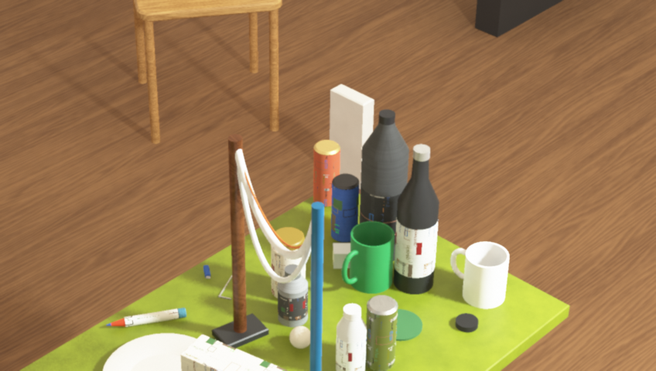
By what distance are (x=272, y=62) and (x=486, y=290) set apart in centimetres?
192.0

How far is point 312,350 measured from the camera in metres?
2.279

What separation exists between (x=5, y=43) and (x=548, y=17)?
1959 millimetres

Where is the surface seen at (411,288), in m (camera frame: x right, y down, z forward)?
(0.155, 0.193, 2.629)

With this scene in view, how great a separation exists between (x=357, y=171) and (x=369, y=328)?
1.813 meters

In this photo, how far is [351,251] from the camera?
101.82 inches

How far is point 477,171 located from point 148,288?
3.668 ft

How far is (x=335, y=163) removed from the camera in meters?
2.809

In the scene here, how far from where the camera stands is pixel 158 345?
249.0 centimetres

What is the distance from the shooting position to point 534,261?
395.1 cm

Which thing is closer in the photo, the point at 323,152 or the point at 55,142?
the point at 323,152

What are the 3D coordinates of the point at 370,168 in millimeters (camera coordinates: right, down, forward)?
(78, -32, 2604)

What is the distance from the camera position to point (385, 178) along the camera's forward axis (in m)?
2.603

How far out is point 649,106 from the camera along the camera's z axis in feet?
15.290

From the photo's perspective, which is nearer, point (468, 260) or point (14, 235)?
point (468, 260)

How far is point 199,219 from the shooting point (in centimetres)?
409.2

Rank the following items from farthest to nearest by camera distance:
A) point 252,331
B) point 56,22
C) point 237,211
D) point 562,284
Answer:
point 56,22 > point 562,284 > point 252,331 > point 237,211
